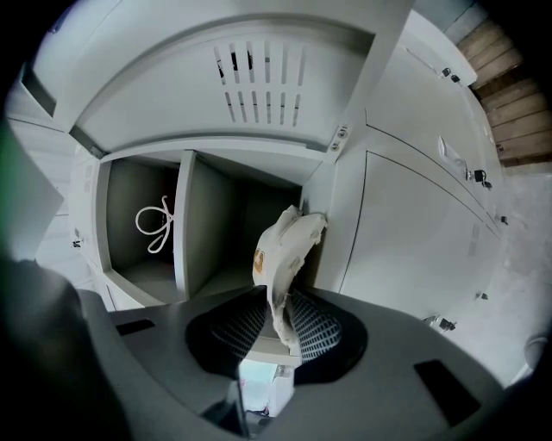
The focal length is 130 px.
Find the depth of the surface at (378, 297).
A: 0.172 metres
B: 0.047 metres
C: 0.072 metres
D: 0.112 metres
D
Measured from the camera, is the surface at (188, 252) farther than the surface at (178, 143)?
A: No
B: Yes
B
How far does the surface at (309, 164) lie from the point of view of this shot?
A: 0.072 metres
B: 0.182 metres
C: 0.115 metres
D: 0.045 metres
B
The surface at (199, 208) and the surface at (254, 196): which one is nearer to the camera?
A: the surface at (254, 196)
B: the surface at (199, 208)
B
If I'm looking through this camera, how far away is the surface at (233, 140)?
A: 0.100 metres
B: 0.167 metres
A
